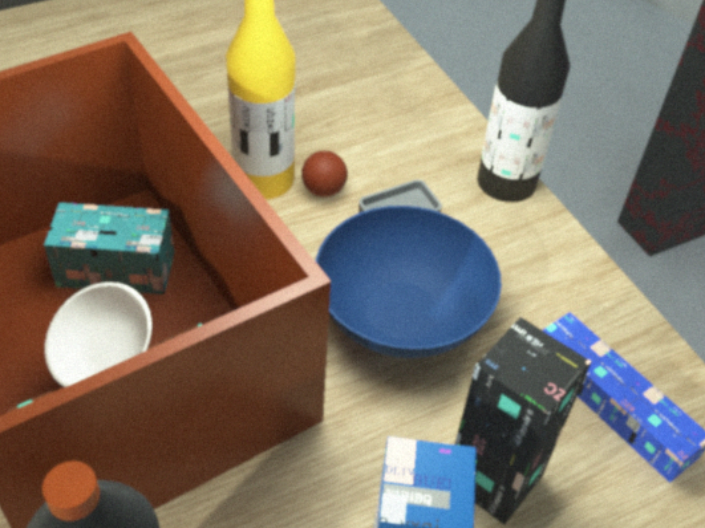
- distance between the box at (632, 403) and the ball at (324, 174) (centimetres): 43
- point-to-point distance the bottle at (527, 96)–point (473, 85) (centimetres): 180
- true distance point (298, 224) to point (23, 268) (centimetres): 32
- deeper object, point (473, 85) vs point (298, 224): point (473, 85)
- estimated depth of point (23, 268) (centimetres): 104
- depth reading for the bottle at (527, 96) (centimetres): 103
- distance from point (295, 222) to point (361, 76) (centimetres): 30
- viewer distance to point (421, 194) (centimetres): 115
